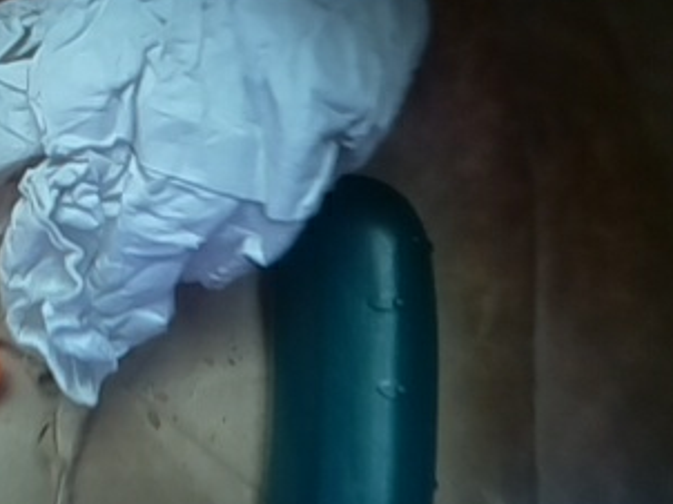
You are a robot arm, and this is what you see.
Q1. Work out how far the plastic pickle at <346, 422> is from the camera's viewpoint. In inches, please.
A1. Its depth is about 4.2 inches.

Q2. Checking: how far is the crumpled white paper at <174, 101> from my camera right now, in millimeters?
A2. About 70 millimeters from the camera.

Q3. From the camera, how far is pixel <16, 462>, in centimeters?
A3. 9.7 centimeters, roughly.

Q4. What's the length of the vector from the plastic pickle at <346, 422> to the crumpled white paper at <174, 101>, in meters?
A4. The distance is about 0.055 meters.

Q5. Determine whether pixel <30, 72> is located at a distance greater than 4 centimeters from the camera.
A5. Yes.

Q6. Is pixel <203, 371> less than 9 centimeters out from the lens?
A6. No.

